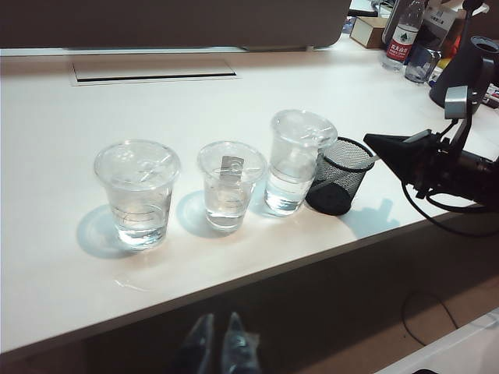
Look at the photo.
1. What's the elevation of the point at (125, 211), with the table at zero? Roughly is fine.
3 inches.
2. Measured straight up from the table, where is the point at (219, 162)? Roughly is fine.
4 inches.
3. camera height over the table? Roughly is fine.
16 inches.
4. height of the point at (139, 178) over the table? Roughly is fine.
5 inches.
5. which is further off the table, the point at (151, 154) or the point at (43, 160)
The point at (151, 154).
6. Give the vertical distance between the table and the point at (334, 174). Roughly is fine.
3 inches.
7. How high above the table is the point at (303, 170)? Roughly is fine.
4 inches.
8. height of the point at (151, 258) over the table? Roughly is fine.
0 inches.
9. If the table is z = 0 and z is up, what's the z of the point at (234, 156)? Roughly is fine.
4 inches.
